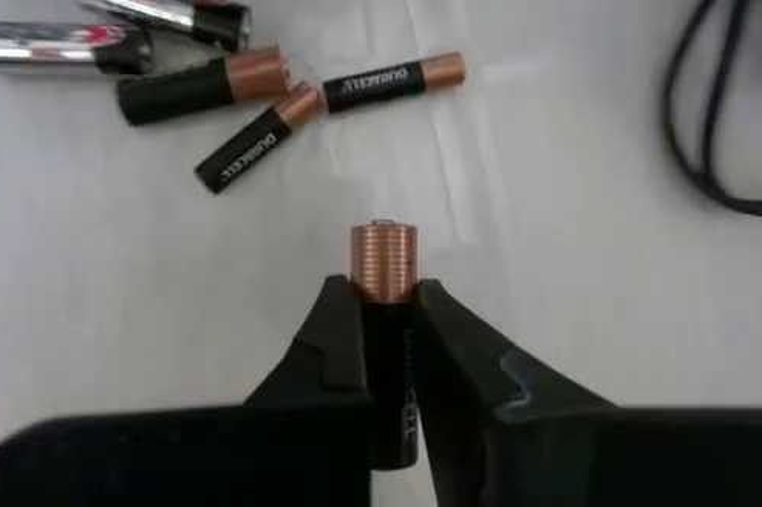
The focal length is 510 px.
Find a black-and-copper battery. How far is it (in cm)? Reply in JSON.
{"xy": [379, 266], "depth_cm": 9.9}
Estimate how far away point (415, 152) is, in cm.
15.4
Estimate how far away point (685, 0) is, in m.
0.158
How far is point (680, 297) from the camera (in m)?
0.160
